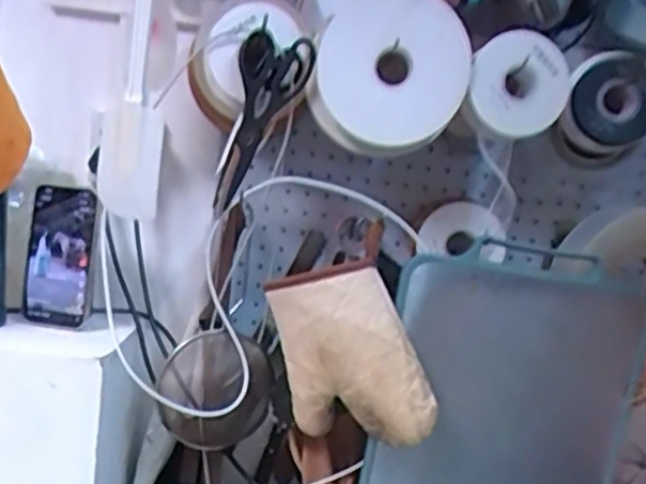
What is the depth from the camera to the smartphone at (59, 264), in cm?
85.9
